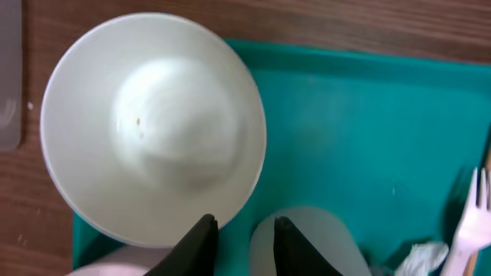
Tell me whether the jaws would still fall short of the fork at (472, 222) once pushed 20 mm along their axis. Yes
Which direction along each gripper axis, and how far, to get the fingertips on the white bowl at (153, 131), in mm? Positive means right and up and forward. [-64, 1, 87]
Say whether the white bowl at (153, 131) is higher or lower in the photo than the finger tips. Higher
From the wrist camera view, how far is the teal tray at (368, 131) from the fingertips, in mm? 118
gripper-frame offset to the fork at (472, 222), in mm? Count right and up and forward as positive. [145, -45, 48]
